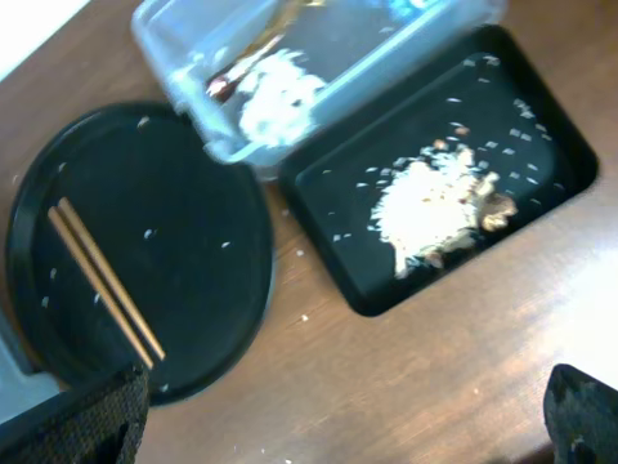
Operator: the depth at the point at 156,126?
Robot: 522 mm
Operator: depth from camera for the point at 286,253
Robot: 476 mm
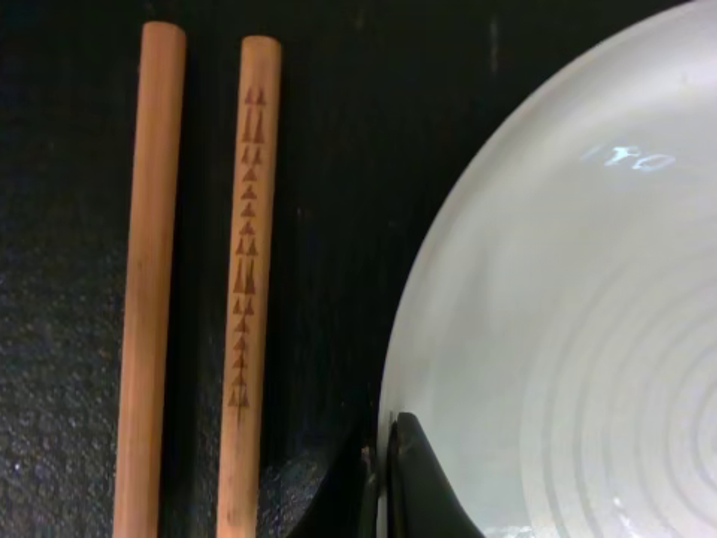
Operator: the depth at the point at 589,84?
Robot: 101 mm
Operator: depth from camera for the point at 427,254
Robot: 103 mm
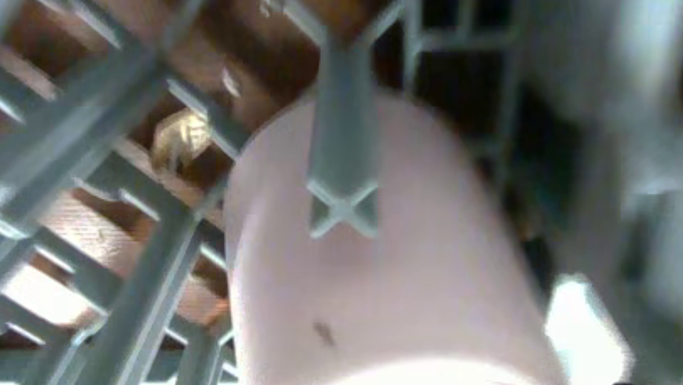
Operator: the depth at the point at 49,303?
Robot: 203 mm
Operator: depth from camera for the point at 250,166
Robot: 137 mm
